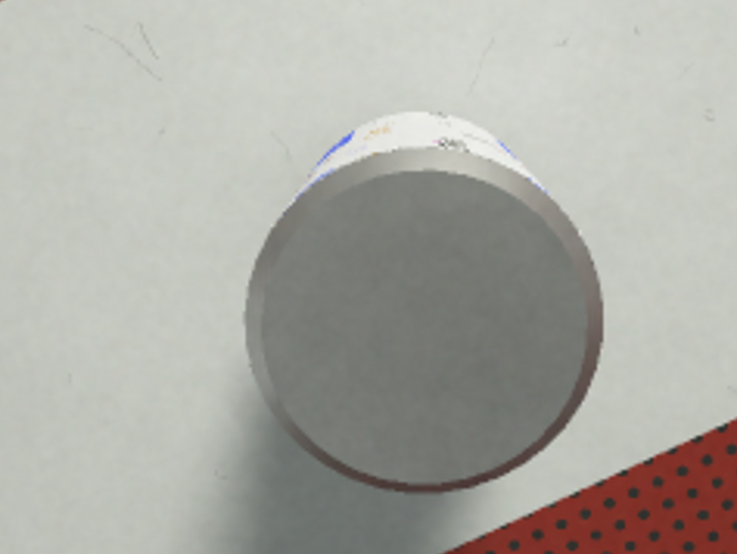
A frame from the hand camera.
The can near column 424, row 309 appears at a camera distance of 21.0 cm.
The camera is separated from the spot at pixel column 91, row 88 by 31.2 cm.
In this image, the depth of the spot at pixel column 433, row 284 is roughly 20.8 cm.
